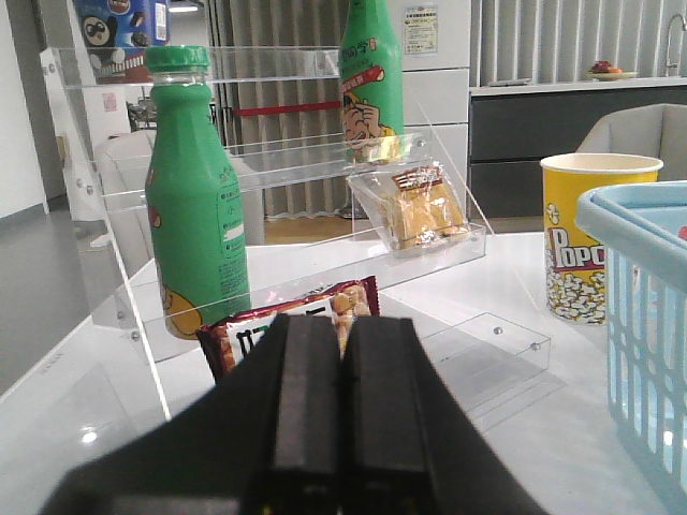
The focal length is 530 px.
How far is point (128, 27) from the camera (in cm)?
45.3
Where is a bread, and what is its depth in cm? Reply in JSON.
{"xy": [424, 205], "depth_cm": 51.3}
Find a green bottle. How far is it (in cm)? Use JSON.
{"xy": [194, 215], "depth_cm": 36.0}
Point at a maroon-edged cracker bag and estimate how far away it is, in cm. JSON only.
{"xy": [344, 304], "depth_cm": 39.3}
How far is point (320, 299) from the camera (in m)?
0.384
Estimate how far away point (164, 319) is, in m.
0.372
